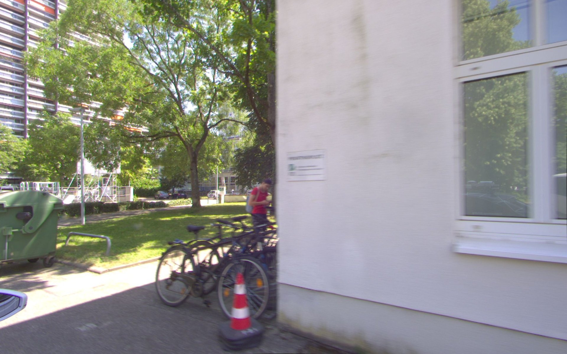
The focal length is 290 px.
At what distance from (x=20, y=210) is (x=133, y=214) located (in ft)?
39.5

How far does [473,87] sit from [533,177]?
95 centimetres

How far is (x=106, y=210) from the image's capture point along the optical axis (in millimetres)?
18449

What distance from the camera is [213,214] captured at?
1503 cm

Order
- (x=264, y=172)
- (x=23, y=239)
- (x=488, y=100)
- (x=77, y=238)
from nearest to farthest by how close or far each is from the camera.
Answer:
(x=488, y=100), (x=23, y=239), (x=77, y=238), (x=264, y=172)

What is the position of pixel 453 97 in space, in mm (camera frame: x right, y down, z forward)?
(1290, -625, 2207)

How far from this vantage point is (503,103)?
2761 mm

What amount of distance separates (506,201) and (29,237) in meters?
7.22

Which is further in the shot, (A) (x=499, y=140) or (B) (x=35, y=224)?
(B) (x=35, y=224)

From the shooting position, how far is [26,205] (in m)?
5.19

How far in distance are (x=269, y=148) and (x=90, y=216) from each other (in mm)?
11339

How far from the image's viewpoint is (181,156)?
2161 centimetres

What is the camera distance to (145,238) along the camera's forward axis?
789cm

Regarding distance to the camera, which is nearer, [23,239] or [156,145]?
[23,239]

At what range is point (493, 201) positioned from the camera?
9.13 ft

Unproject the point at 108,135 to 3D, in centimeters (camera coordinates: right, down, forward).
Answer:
(-1029, -265, 1700)

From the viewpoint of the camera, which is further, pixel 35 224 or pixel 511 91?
pixel 35 224

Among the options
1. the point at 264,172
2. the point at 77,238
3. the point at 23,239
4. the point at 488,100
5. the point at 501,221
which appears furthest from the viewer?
the point at 264,172

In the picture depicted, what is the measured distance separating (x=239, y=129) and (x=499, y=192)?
22.4 meters

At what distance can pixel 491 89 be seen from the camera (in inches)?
110

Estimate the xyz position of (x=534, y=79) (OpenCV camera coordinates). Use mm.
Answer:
(1954, -768, 2257)

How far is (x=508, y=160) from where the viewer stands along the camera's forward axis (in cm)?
270

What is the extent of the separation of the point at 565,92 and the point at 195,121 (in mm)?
23516
